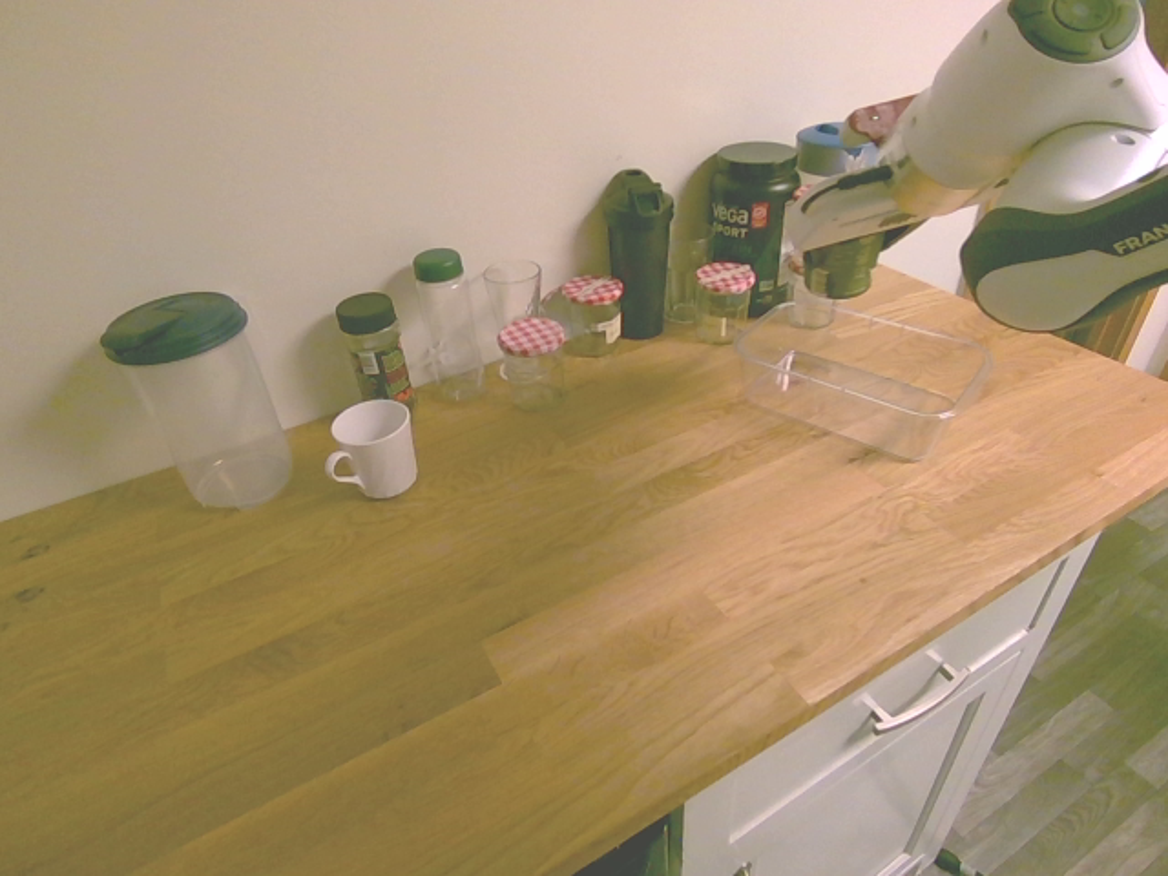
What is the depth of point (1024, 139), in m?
0.477
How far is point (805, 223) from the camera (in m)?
0.616
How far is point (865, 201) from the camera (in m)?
0.586
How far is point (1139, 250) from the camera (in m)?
0.401
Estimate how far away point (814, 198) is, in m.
0.580
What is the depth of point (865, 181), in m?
0.572
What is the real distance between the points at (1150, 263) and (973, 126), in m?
0.147
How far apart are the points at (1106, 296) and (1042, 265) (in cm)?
4.1
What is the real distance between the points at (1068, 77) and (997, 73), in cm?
3.9
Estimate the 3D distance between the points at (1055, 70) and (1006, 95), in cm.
2.9
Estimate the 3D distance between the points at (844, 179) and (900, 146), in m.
0.045
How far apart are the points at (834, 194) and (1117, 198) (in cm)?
21.7
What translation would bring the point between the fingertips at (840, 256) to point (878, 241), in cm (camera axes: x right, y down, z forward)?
3.4, -1.1, -1.7
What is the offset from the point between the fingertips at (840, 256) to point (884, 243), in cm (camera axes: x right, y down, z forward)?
3.6, -0.7, -2.5
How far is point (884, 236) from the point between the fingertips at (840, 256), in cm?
4.7
